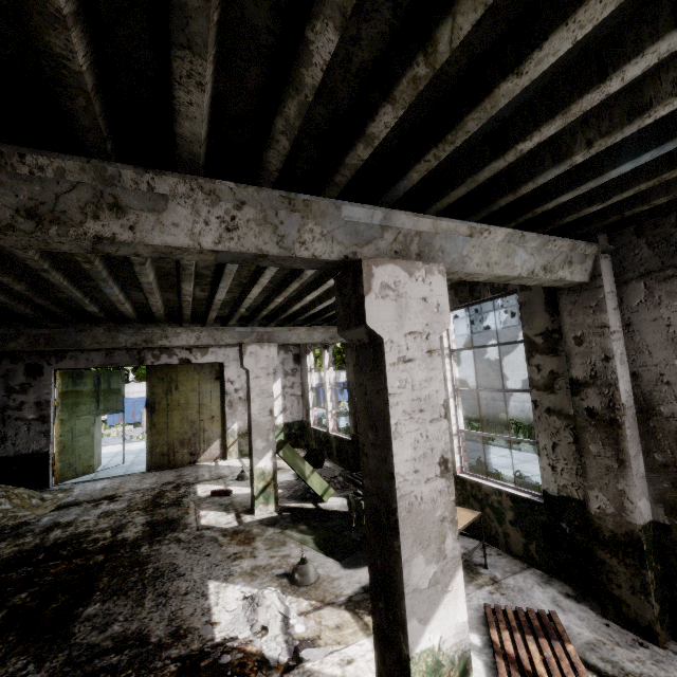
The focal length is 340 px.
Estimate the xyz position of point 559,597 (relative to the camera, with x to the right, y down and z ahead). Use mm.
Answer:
(2851, 3343, 4375)

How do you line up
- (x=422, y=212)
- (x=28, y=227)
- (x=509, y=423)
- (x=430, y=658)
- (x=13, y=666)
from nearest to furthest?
1. (x=28, y=227)
2. (x=430, y=658)
3. (x=422, y=212)
4. (x=13, y=666)
5. (x=509, y=423)

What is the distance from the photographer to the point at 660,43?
1.62 meters

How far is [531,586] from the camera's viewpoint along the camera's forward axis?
4617mm

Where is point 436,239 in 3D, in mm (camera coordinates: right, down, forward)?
(872, -882, 3018)

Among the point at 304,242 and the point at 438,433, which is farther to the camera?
the point at 438,433

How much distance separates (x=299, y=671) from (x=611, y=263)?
5733mm

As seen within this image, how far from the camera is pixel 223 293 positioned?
5602 mm

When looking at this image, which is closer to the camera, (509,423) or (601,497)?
(601,497)

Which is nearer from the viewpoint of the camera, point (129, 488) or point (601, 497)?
point (601, 497)

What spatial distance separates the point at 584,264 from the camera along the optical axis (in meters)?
3.94

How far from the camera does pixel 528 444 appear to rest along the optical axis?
1299 cm

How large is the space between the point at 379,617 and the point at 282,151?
11.8 feet

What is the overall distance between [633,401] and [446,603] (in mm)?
3150

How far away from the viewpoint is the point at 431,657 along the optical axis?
96.0 inches

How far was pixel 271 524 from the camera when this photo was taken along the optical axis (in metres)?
7.18

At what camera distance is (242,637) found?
404 cm

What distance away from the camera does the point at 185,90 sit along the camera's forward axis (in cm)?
170

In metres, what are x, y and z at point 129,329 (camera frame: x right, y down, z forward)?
(-4.38, -0.19, 7.10)

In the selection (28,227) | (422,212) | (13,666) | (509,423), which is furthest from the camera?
(509,423)

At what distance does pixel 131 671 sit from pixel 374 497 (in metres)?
3.55

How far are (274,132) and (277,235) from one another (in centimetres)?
65

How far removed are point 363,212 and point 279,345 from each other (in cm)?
1254
